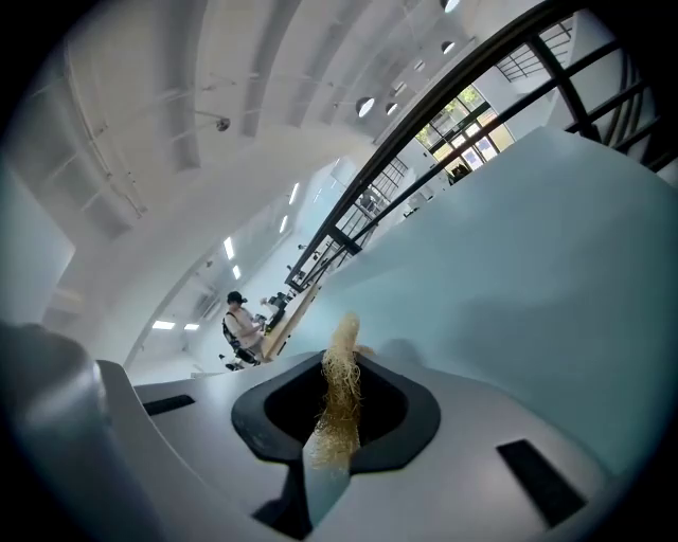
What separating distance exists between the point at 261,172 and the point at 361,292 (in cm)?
337.6

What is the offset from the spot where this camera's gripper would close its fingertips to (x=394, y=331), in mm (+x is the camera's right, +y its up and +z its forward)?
(95, -43, 140)

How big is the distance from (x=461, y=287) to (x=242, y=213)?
2.967 metres

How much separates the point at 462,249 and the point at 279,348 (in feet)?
4.454

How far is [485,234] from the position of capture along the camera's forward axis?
0.206 m

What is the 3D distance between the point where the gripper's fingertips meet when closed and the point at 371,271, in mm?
434

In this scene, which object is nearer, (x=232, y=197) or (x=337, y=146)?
(x=232, y=197)

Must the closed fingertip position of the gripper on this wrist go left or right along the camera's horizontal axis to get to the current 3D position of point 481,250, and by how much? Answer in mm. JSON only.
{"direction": "right", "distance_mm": 223}

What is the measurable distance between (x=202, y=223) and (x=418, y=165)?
7074 mm

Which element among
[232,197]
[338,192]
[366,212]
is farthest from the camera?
[338,192]

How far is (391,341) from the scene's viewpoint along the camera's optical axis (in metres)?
0.236

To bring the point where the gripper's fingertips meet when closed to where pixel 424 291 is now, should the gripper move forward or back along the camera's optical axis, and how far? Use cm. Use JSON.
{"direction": "forward", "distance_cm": 14.6}

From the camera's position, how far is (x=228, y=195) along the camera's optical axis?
2.224 meters

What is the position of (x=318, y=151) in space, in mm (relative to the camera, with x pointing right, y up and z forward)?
(-570, 3132, 3557)

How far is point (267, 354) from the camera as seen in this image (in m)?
1.143

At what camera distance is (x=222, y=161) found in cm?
217.9

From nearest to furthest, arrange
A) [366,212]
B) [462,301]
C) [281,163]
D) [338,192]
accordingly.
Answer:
[462,301]
[281,163]
[366,212]
[338,192]

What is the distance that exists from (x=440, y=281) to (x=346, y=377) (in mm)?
223

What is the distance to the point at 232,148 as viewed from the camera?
2.289m

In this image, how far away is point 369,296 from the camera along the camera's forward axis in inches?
16.26

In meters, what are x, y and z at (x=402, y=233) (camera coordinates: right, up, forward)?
(0.206, 0.132, 0.510)

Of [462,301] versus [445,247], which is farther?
[445,247]

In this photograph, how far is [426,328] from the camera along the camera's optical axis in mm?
197

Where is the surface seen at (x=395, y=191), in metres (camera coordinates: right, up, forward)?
(1.740, 2.585, 4.600)

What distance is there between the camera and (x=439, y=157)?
486.8 centimetres

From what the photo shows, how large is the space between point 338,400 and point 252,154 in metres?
3.911
